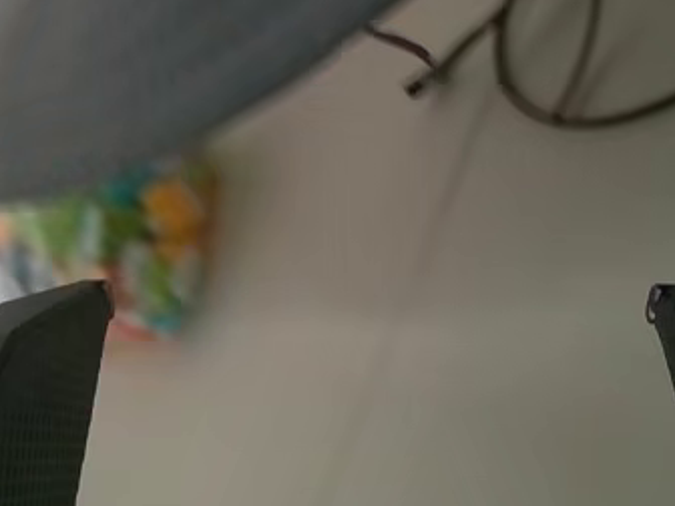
Of the spot at pixel (567, 75) and the spot at pixel (13, 251), is the latter farther from the camera? (yes/no) -> Yes
Of the spot at pixel (29, 231) and the spot at pixel (19, 420), is the latter farther from the camera? (yes/no) -> No
Of the spot at pixel (442, 179) and the spot at pixel (31, 440), is the latter farther from the camera? (yes/no) -> No
Camera-to-spot at pixel (527, 35) range? [meters] -> 0.364 m
Give me the direct distance from the spot at pixel (19, 420) to the spot at pixel (31, 440). [meters] -> 0.004 m
Please estimate how far the spot at pixel (527, 35) lies from the spot at pixel (29, 231). [meters] -> 0.381 m
